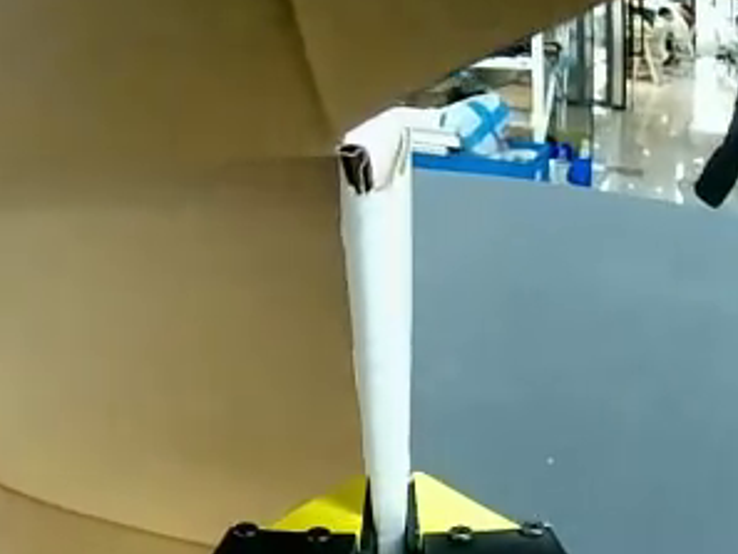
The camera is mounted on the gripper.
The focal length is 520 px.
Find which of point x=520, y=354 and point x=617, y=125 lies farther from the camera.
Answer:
Point x=617, y=125.
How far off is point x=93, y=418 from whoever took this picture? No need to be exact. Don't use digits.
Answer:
Five inches.
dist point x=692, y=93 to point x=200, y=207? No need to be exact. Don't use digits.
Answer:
Two hundred nineteen inches.
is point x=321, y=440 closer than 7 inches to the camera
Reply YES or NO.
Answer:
YES.
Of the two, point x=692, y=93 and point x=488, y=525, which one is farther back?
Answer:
Point x=692, y=93.
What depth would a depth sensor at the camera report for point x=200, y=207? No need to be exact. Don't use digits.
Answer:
Four inches.
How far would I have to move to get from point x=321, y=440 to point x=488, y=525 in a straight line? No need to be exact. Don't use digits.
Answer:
Two inches.
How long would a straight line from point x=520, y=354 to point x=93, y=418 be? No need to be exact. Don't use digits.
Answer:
Ten inches.
